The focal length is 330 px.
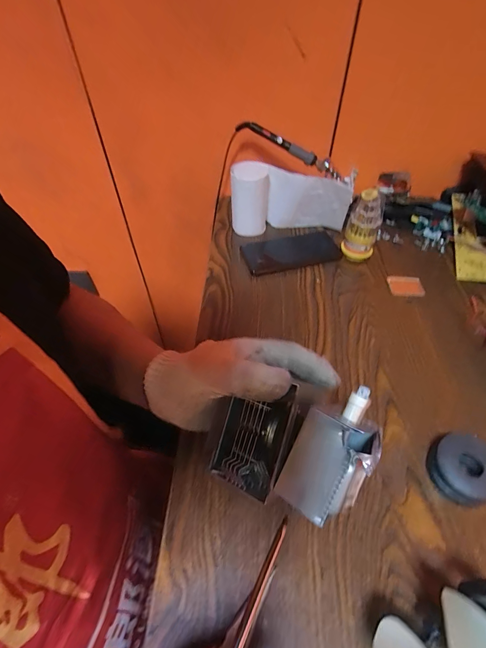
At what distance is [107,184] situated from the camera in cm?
72.8

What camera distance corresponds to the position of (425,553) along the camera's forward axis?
287 millimetres

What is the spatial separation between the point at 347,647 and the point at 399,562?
0.08 meters

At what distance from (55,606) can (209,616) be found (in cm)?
12.1

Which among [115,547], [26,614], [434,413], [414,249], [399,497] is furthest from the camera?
[414,249]

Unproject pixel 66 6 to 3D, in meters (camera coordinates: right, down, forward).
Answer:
(-0.279, -0.501, 0.522)

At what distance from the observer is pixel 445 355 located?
16.60 inches

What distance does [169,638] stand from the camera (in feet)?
0.84

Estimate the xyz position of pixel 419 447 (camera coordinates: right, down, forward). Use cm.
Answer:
(18.8, 13.2, 34.4)

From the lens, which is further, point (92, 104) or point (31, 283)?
point (92, 104)

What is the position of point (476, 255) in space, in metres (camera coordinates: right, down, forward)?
(0.363, -0.106, 0.506)

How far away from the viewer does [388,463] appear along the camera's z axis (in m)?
0.34

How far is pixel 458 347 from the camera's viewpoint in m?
0.43

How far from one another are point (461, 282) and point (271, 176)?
0.35m

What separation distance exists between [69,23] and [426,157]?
62.3 cm

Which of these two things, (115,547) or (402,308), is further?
(402,308)

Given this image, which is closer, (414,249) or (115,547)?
(115,547)

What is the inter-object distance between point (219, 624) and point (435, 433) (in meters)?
0.28

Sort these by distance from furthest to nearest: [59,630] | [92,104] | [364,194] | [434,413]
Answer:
[92,104] > [364,194] > [434,413] > [59,630]

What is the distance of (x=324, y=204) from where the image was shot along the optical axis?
0.56 m

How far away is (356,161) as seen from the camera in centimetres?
62.7

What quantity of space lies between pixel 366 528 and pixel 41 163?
825 mm

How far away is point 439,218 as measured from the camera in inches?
22.37
